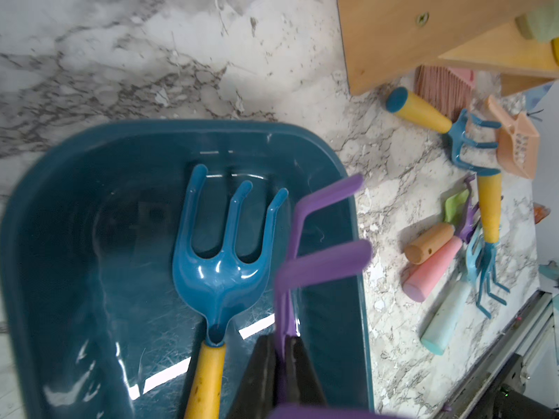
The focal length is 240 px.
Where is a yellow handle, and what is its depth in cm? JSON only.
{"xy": [205, 384], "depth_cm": 15.5}
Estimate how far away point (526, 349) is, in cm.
47.2
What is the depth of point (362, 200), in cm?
25.1
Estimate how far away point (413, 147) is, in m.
0.290
